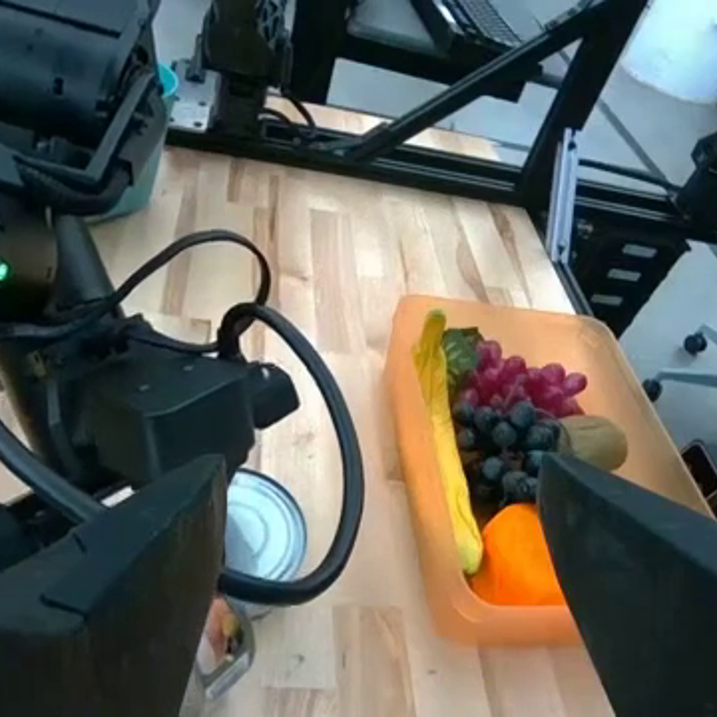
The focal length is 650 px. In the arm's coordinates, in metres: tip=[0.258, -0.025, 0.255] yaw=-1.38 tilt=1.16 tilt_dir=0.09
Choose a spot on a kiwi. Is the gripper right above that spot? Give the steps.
Kiwi: pixel (586, 443)
Where the gripper would land: below the image
Error right in the image: about 0.231 m
Error up in the image: about 0.226 m
Image right, in the arm's axes = (cos(yaw), sin(yaw)) = (cos(-1.38), sin(-1.38)) = (0.190, -0.982)
Image up, in the arm's axes = (-sin(yaw), cos(yaw)) = (0.982, 0.190)
Move = error right * image right + error up * image up = 0.231 * (0.190, -0.982) + 0.226 * (0.982, 0.190) = (0.266, -0.184) m
New position = tip + move = (0.258, -0.025) + (0.266, -0.184) = (0.524, -0.209) m
Length of the move = sqrt(0.266^2 + (-0.184)^2) = 0.323 m
Lined up (within 0.02 m)? 0.323 >= 0.02, so no
